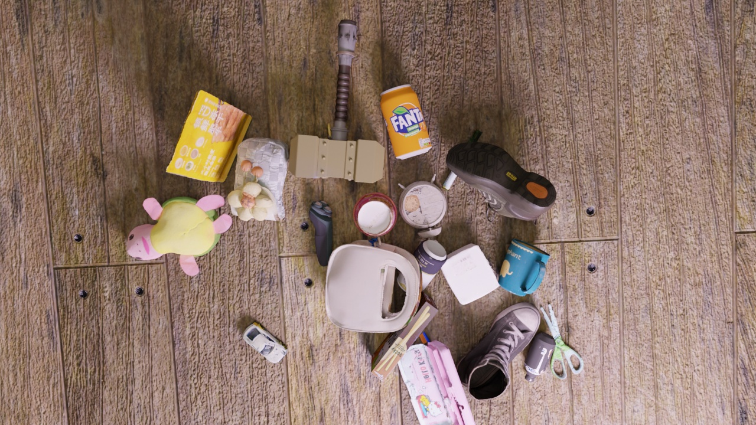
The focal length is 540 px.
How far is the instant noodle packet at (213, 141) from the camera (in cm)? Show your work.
Endpoints: (225, 101), (192, 178)
Real span ≈ 16.5 cm
Apparent span = √((225 − 192)² + (178 − 101)²) = 84 px
Depth = focal length × real span / apparent span = 540 × 16.5 / 84 = 106.1 cm
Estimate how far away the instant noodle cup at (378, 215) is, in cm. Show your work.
Endpoints: (375, 192), (375, 237)
Real span ≈ 9.4 cm
Apparent span = 237 − 192 = 45 px
Depth = focal length × real span / apparent span = 540 × 9.4 / 45 = 112.8 cm
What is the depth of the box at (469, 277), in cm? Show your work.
Endpoints: (455, 250), (482, 297)
Real span ≈ 11.7 cm
Apparent span = √((482 − 455)² + (297 − 250)²) = 54 px
Depth = focal length × real span / apparent span = 540 × 11.7 / 54 = 117.0 cm
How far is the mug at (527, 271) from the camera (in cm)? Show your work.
Endpoints: (533, 245), (515, 294)
Real span ≈ 11.0 cm
Apparent span = √((533 − 515)² + (294 − 245)²) = 52 px
Depth = focal length × real span / apparent span = 540 × 11.0 / 52 = 114.2 cm
